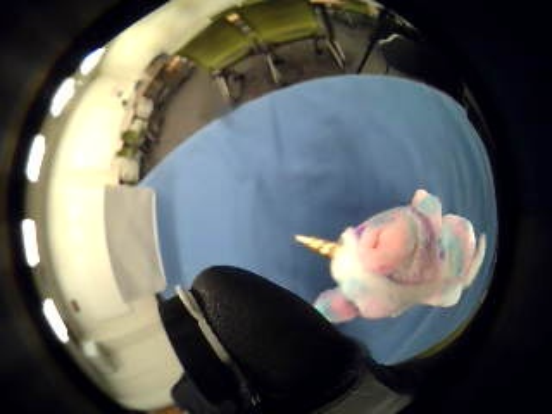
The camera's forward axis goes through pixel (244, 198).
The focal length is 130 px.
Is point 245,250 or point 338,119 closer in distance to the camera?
point 338,119

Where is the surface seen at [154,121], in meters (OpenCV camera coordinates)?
(-2.144, -1.811, 2.470)

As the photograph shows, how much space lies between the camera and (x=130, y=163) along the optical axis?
228.3cm

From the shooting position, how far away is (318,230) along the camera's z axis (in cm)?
12.7

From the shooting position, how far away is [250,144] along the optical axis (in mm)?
180

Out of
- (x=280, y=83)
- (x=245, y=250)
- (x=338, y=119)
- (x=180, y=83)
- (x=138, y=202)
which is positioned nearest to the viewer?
(x=338, y=119)

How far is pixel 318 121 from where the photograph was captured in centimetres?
13.1

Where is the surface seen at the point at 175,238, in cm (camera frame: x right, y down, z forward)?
(-16.8, 9.8, 28.8)

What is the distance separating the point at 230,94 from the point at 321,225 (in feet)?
4.877

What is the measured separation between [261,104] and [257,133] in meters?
0.053

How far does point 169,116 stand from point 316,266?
2882 mm

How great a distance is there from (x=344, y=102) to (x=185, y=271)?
1.350ft

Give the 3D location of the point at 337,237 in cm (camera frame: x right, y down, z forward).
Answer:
(9.4, 4.0, 11.7)

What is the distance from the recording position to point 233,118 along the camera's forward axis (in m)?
0.202

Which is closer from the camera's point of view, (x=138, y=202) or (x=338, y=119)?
(x=338, y=119)

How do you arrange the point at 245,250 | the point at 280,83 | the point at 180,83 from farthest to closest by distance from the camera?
the point at 180,83, the point at 280,83, the point at 245,250

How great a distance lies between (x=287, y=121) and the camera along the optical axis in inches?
6.03

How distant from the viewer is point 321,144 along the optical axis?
0.131 meters

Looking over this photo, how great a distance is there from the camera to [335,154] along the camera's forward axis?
0.402 ft

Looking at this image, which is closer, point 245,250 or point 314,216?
point 314,216

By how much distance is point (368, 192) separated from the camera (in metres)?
0.103

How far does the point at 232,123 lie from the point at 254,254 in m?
0.205

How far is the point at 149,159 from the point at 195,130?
1627 mm
